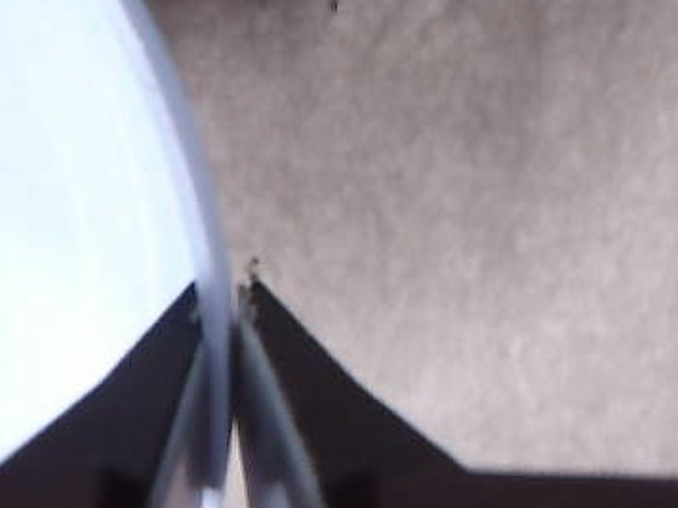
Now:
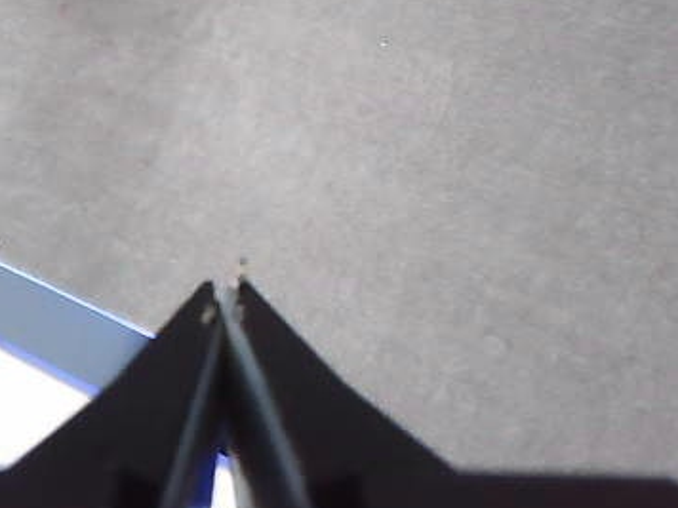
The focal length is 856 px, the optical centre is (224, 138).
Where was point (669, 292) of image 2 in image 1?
out of view
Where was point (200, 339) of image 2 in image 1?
on the gripper
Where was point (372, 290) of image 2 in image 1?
out of view
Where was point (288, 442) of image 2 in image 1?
on the gripper
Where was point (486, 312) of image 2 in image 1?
out of view
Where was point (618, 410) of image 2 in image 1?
out of view
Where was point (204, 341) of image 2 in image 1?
on the gripper
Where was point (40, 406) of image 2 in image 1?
out of view
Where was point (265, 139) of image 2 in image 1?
hidden
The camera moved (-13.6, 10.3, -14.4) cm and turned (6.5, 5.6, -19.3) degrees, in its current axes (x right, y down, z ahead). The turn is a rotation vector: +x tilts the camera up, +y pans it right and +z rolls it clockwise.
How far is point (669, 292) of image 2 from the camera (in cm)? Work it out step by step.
In image 1: out of view, so can't triangulate
Estimated depth ~ 34.4 cm
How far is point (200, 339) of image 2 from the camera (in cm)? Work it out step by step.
In image 1: it moves with the camera, so can't triangulate
Estimated depth ~ 10.7 cm
